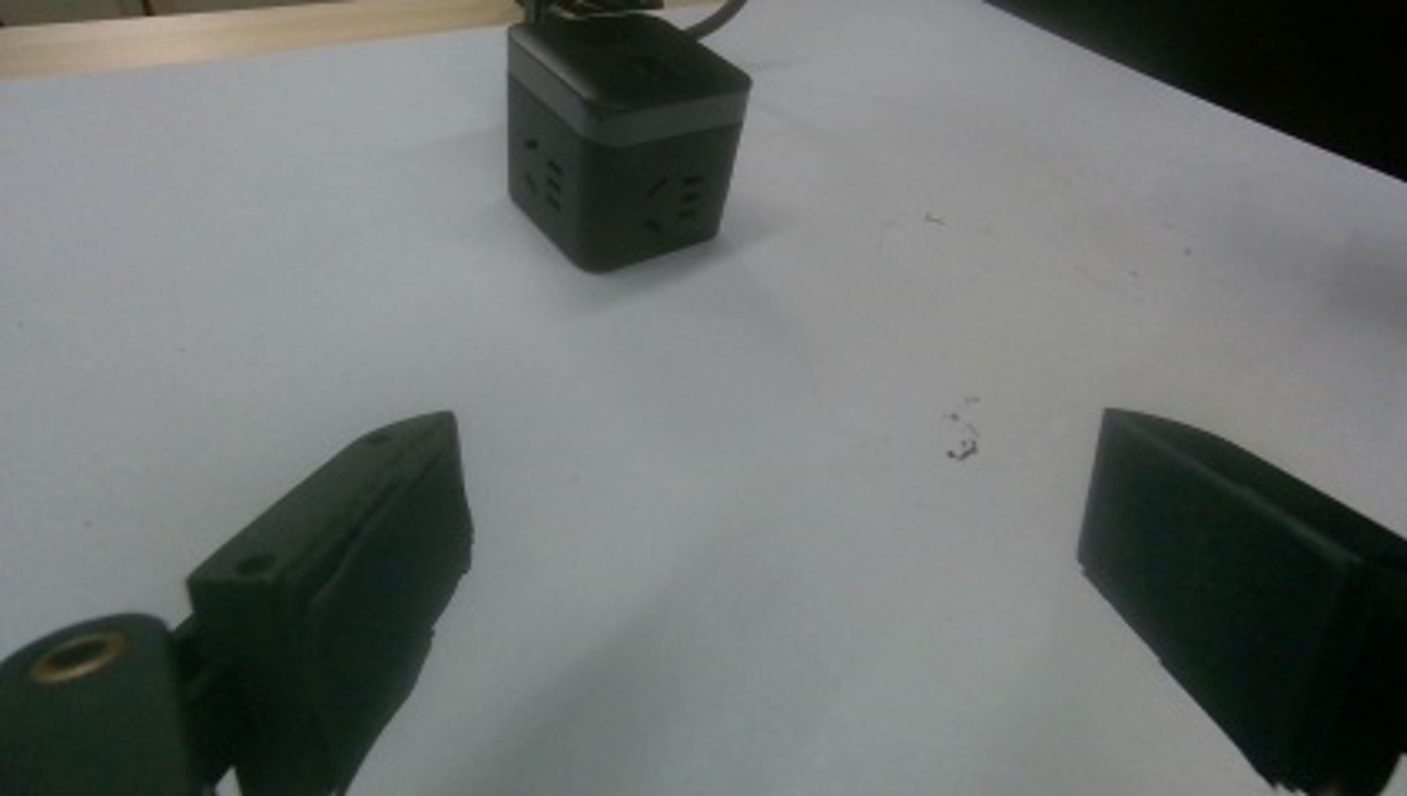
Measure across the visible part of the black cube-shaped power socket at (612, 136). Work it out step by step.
Actual span ≈ 7.4 cm
Opposite edges: (508, 138), (737, 134)
Span in the image = √((737 - 508)² + (138 - 134)²) = 229 px
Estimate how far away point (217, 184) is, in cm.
23.3
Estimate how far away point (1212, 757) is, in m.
0.157
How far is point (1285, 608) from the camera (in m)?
0.064
